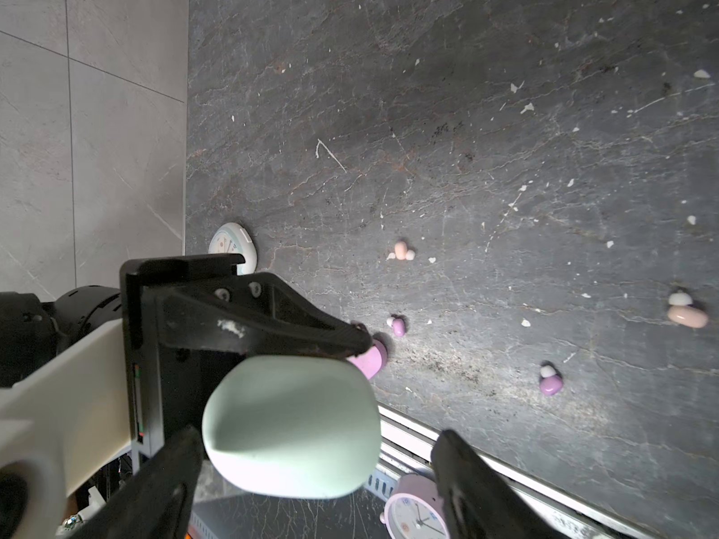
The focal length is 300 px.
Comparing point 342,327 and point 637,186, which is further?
point 637,186

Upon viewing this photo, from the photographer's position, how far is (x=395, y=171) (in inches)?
15.48

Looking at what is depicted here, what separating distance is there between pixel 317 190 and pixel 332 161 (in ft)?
0.14

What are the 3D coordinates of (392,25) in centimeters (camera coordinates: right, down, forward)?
(3.7, -28.0, 37.9)

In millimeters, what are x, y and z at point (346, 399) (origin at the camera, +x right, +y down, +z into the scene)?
(-5, 38, 95)

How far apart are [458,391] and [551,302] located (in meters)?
0.14

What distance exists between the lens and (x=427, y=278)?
1.266 ft

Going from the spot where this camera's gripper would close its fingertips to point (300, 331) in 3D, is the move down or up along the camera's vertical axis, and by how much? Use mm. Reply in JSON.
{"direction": "up", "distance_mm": 30}

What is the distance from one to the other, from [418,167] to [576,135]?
0.15 metres

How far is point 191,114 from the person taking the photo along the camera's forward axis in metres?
0.58

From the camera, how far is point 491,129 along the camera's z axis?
342mm

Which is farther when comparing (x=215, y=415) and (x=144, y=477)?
(x=215, y=415)

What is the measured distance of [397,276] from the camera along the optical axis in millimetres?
404

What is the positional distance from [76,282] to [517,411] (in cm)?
75.4

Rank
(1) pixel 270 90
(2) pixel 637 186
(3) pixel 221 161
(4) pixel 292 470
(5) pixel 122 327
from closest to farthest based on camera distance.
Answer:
(4) pixel 292 470
(5) pixel 122 327
(2) pixel 637 186
(1) pixel 270 90
(3) pixel 221 161

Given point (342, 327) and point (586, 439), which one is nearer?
point (342, 327)

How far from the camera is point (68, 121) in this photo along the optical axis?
1.560ft

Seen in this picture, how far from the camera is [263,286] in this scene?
14.3cm

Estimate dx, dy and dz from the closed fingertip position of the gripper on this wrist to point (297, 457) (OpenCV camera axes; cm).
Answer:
(-0.5, 0.3, -0.3)

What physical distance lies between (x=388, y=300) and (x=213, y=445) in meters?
0.33

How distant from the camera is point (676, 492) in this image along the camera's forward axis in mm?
304

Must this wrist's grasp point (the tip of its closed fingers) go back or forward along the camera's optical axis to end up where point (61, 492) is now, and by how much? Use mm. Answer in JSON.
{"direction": "back", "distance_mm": 19}

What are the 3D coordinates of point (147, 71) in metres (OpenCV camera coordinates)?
(-0.441, -0.386, 0.572)

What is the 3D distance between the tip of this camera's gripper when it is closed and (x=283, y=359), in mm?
27

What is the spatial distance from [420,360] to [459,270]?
0.12m

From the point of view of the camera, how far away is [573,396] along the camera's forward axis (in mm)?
331

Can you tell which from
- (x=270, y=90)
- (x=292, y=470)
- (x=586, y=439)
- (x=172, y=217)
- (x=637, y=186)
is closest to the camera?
(x=292, y=470)
